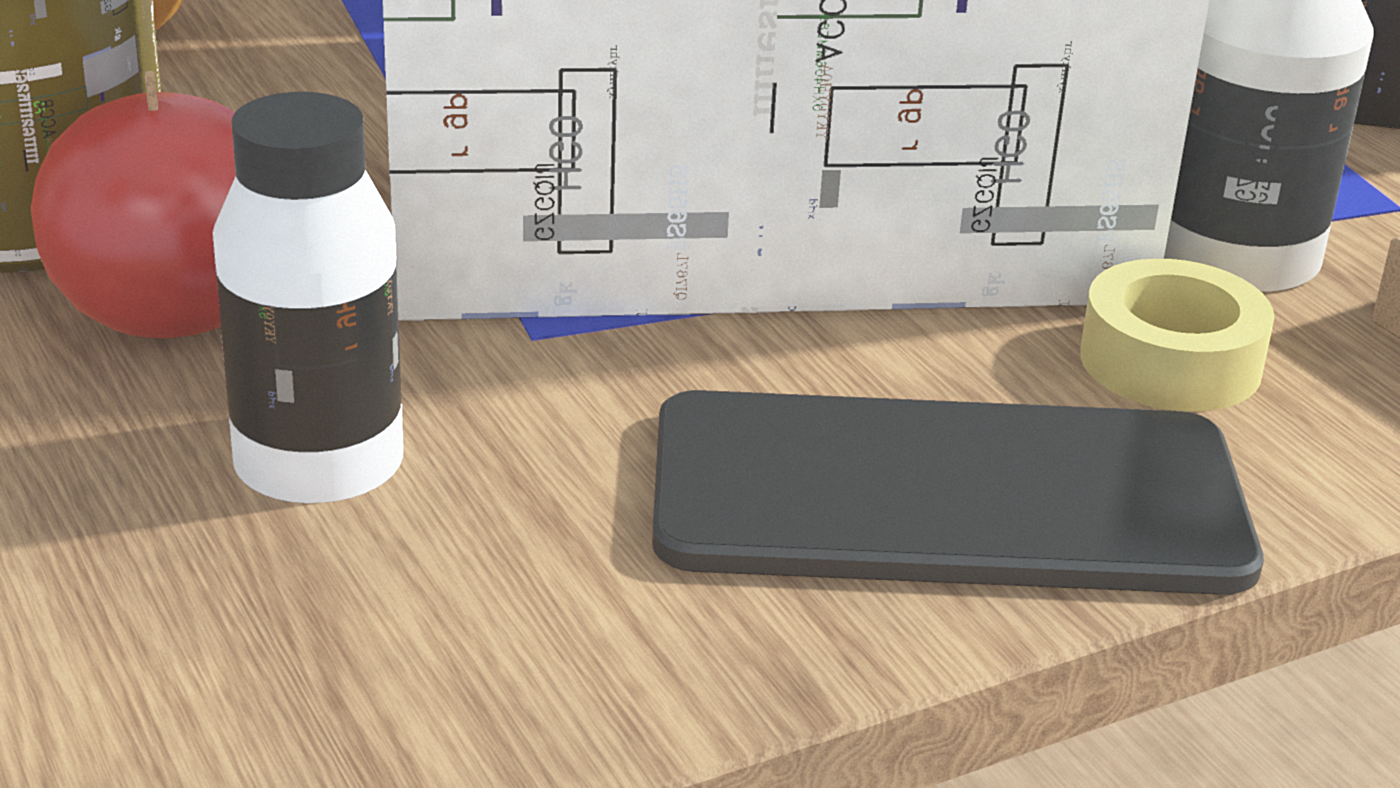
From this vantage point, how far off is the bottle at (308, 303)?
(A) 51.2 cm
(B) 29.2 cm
(A)
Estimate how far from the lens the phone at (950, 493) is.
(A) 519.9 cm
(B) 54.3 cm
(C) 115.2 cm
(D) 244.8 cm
(B)
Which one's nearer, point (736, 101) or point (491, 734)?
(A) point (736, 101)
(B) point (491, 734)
(B)
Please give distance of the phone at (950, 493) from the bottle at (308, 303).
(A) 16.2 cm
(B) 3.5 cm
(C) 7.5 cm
(A)
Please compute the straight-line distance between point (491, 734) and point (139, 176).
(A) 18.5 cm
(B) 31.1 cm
(A)
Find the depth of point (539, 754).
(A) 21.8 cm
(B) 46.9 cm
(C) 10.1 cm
(B)
